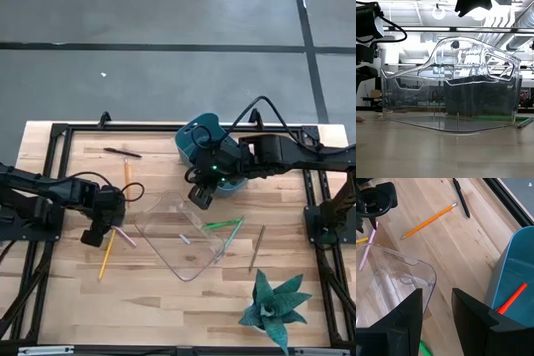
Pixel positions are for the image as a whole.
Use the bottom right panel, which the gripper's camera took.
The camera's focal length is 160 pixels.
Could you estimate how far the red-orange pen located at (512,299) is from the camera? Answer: 39.7 cm
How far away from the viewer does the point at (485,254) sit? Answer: 43.1 cm
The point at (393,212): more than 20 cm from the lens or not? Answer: yes
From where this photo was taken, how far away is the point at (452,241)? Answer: 43.5 cm
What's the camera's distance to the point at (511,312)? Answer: 39.1 cm
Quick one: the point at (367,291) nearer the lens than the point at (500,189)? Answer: yes
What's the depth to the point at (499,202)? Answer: 48.7 cm
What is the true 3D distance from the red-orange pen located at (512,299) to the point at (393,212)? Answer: 38.8 cm
